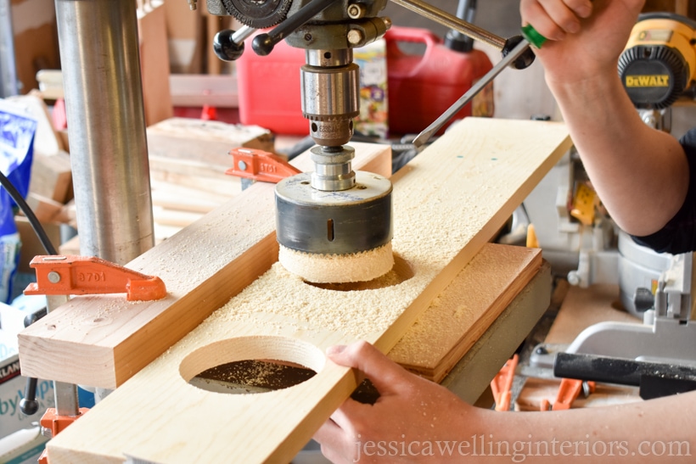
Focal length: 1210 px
approx. length of the circular hole in wood at (x=252, y=365) - 12 centimeters.
the scrap lumber at (x=188, y=283) width, estimated - 7 centimeters.
distance from camera to the circular hole in wood at (x=252, y=365) - 105 centimeters.
